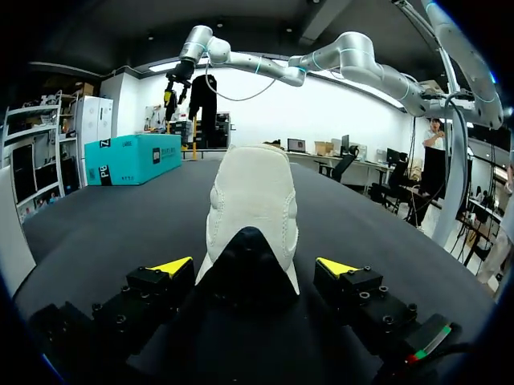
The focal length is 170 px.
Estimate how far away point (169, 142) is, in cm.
62.2
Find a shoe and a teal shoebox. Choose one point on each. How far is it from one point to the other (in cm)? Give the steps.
Shoe: at (252, 192), depth ~ 10.8 cm
Teal shoebox: at (131, 160), depth ~ 40.0 cm
Gap in the image plane ~ 38.4 cm
Depth gap = 40.0 - 10.8 = 29.2 cm
Distance = sqrt(gap in the image plane**2 + depth gap**2) = sqrt(38.4**2 + 29.2**2) = 48.2 cm
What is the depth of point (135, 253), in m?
0.16
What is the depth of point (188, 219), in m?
0.26
